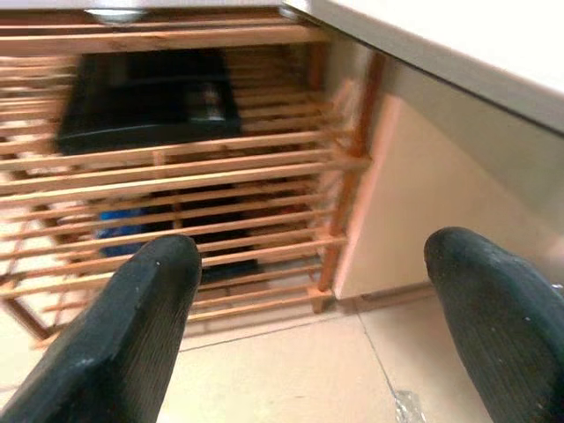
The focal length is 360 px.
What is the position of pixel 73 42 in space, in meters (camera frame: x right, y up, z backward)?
(-0.214, 0.172, -0.362)

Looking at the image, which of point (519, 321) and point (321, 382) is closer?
point (519, 321)

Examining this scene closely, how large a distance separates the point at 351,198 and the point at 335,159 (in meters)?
0.103

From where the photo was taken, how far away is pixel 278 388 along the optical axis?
74.7cm

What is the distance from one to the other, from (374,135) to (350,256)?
0.310 metres

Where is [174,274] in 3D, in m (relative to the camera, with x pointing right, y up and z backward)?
(-0.025, -0.014, -0.082)

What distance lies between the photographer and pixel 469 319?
0.080m

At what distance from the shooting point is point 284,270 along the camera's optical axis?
901 mm

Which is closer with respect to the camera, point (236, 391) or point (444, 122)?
point (444, 122)

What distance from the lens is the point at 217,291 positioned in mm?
859

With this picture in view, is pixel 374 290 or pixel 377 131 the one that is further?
pixel 374 290

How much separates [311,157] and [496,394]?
1.599 feet

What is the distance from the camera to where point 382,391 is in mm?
751

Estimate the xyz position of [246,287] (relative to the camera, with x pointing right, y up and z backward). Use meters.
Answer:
(-0.089, -0.187, -0.871)

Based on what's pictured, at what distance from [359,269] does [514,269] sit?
0.730m

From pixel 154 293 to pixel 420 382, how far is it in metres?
0.845

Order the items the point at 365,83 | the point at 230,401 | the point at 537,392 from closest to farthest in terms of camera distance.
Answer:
the point at 537,392 → the point at 365,83 → the point at 230,401

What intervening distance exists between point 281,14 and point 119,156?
0.271 m

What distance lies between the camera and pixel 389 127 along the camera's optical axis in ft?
1.561

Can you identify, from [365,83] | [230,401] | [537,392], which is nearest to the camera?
[537,392]

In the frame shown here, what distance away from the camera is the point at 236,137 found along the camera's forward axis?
1.731ft

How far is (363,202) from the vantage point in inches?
23.64

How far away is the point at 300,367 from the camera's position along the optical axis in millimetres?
778
